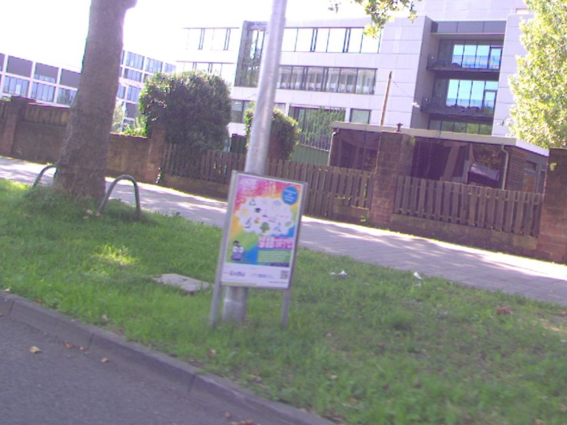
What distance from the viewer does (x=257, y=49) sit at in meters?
67.4

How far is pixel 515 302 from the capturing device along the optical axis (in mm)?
8246

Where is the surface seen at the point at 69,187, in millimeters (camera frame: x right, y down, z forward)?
(-3348, -415, 10807)

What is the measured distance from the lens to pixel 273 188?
5323mm

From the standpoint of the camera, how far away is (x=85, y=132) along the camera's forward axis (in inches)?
425

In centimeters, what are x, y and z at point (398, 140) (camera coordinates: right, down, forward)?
(310, -184, 1675)

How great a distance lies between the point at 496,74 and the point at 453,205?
136ft

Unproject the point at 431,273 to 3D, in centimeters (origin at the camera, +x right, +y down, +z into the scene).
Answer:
(230, 92, 966)

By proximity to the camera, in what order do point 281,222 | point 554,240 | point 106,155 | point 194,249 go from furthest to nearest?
point 554,240, point 106,155, point 194,249, point 281,222

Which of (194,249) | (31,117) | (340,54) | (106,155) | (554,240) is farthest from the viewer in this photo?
(340,54)

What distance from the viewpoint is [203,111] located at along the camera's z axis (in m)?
22.0

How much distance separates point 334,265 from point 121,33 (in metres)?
5.16

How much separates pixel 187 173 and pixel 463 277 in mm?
13656

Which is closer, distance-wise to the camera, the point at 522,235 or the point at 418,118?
the point at 522,235

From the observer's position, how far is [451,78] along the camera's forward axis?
55.8 m

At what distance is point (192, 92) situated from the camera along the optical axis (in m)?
21.9

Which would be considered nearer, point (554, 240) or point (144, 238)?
point (144, 238)

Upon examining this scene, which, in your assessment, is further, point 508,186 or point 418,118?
point 418,118

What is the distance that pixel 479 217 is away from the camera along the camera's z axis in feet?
49.9

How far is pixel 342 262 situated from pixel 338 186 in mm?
8236

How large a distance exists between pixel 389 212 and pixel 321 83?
5416cm

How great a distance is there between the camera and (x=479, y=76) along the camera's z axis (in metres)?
54.1

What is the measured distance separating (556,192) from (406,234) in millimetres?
4011
